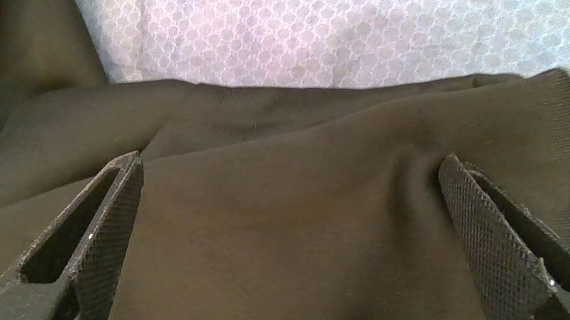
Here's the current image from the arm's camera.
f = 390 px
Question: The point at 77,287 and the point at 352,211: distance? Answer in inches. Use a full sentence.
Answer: Taking depth into account, the point at 77,287 and the point at 352,211 are 3.5 inches apart.

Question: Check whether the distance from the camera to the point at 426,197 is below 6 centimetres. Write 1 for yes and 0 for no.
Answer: 0

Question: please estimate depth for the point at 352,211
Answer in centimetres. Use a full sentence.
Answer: From where the picture was taken, the point at 352,211 is about 13.2 centimetres away.

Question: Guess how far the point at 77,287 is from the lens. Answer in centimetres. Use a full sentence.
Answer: In this image, the depth of the point at 77,287 is roughly 7.0 centimetres.

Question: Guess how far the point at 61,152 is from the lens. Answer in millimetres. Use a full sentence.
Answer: The point at 61,152 sits 163 millimetres from the camera.

